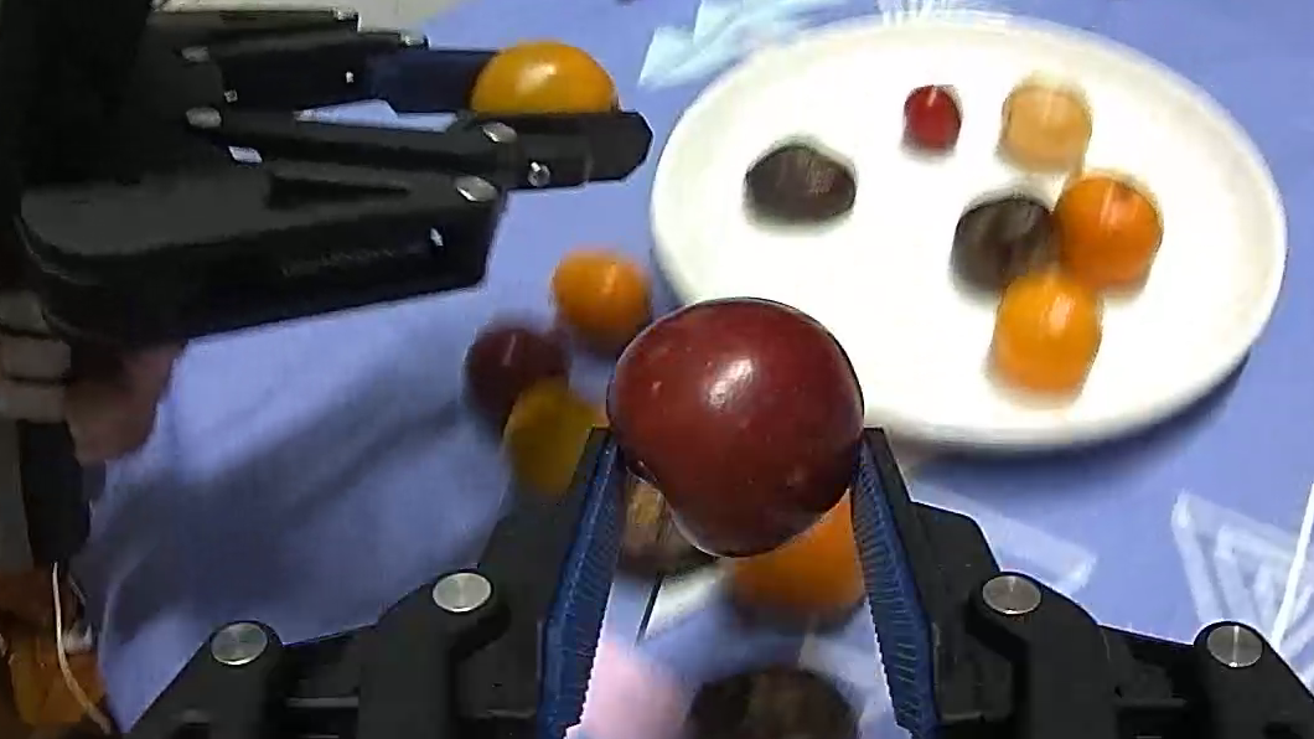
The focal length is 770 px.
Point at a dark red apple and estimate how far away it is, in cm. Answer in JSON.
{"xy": [735, 419], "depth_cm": 10.2}
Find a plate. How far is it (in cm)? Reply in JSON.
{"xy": [1208, 156], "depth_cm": 29.0}
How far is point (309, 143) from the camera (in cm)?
12.2
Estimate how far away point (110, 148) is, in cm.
8.9
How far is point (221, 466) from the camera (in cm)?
25.2
